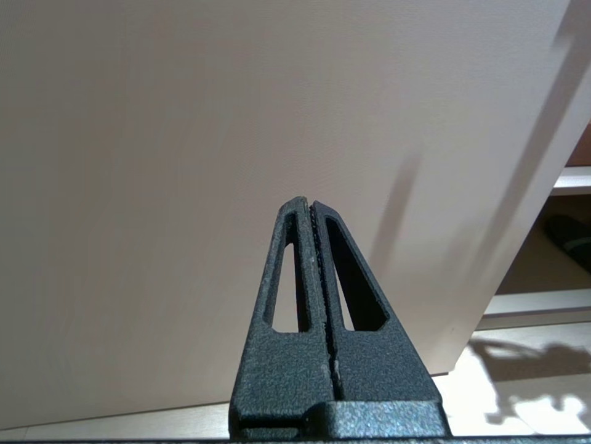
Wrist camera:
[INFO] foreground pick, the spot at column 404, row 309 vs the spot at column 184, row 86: The spot at column 184, row 86
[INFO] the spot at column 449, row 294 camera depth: 0.691 m
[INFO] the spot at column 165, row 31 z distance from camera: 0.361 m
